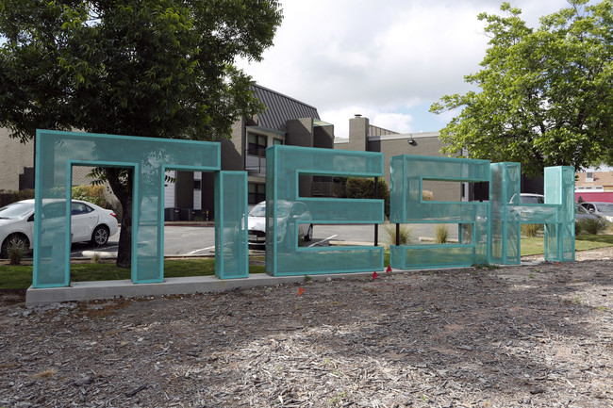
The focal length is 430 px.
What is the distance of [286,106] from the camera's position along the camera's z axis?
3300 centimetres

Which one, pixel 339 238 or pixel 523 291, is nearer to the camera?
pixel 523 291

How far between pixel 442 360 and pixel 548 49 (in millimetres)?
16712

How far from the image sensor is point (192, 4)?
9.10m

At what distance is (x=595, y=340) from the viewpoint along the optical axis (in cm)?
480

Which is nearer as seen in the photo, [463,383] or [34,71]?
[463,383]

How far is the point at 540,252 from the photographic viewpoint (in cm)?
1308

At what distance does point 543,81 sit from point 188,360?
1776cm

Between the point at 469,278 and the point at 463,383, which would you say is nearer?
the point at 463,383

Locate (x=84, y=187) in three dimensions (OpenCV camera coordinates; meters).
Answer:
(-12.39, -0.95, 24.17)

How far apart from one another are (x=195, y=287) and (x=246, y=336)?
264 cm

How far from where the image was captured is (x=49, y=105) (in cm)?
771

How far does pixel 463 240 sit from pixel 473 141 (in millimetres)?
9650

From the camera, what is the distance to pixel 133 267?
7004 millimetres

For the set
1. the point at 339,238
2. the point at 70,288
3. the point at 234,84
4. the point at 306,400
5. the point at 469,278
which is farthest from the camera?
the point at 339,238

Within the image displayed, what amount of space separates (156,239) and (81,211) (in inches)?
262

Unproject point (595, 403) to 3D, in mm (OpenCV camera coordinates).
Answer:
(2208, 1527, 3311)

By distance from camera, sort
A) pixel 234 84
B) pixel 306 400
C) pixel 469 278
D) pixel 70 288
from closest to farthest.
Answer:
pixel 306 400 → pixel 70 288 → pixel 469 278 → pixel 234 84

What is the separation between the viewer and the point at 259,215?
1362 cm

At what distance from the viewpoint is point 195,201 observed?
29.4 metres

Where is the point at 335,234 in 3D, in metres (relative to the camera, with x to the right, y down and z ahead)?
(1.22, 1.28, 18.36)

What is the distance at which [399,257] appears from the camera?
30.5 feet

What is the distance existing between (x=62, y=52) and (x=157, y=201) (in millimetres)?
2727
